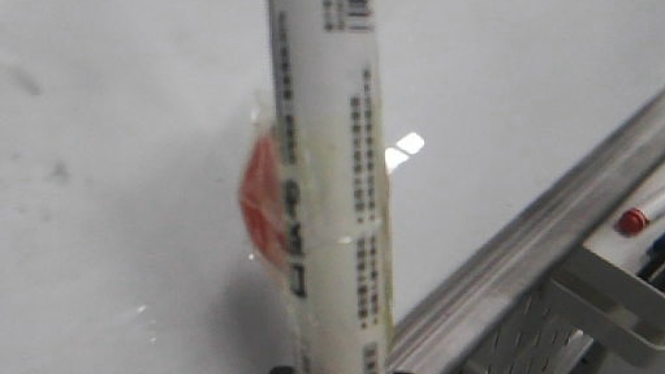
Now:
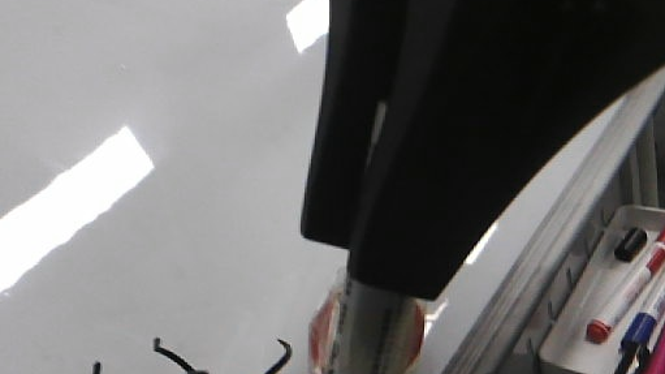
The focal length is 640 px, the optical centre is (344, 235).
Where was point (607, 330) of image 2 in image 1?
[644, 223]
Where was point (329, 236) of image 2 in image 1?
moved
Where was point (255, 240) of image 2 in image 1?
out of view
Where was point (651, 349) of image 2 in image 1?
out of view
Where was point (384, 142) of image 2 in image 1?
moved
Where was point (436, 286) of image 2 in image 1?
moved
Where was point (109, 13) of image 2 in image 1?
out of view
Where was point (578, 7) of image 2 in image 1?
moved
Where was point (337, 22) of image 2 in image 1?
moved
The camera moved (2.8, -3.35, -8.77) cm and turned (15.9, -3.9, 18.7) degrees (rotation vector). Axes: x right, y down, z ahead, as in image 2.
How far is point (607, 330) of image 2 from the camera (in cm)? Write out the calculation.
Match in image 1: (644, 223)
Lens distortion: small
Without the rotation = (644, 223) rotated by (-15.9, 3.9, -18.7) degrees = (711, 294)
Shift in x = 711 - 607 = 104 px
Pixels from centre = 711 - 344 = 367 px
Depth = (focal length * move right - pixels from centre * move ahead) / shift = (640 * 2.8 - 367 * (-8.77)) / 104 = (1792 - (-3218.59)) / 104 = 5010.59 / 104 = 48.2 cm
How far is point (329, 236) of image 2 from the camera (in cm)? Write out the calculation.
Match in image 1: it moved, so can't triangulate
Estimated depth ≈ 14.0 cm
